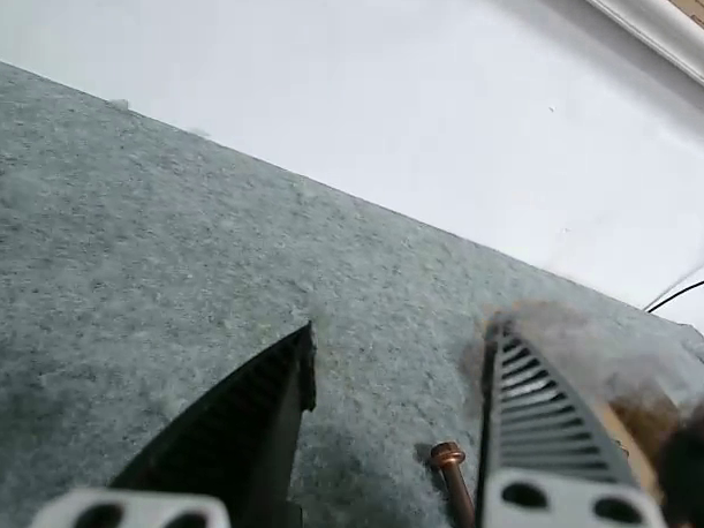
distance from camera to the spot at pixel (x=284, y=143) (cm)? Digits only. 43.9
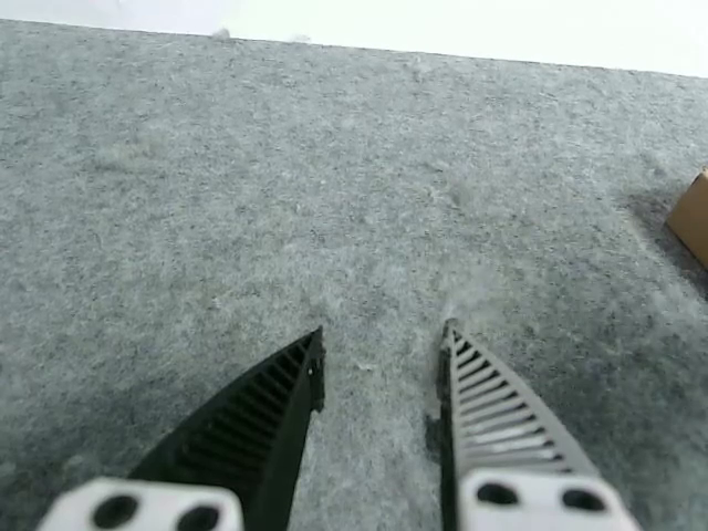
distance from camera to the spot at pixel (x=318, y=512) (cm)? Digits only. 17.2
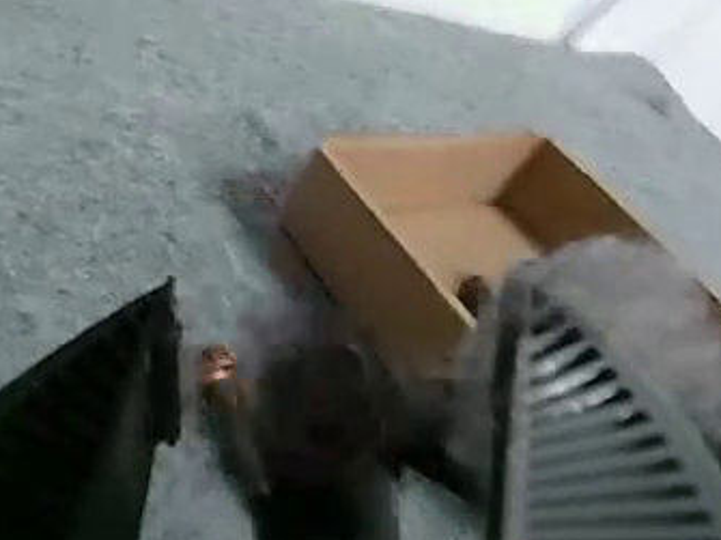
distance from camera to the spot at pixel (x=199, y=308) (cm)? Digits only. 30.8
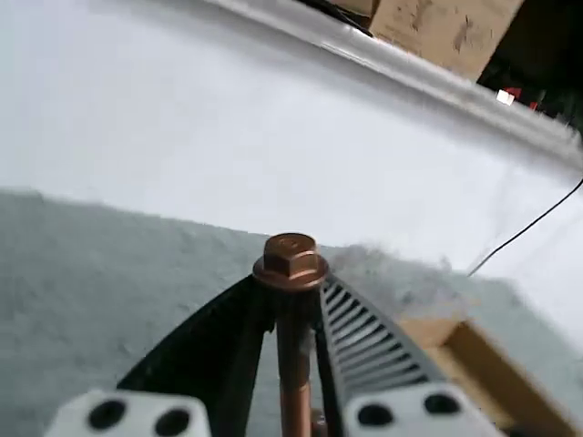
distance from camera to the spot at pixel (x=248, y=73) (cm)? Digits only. 42.1
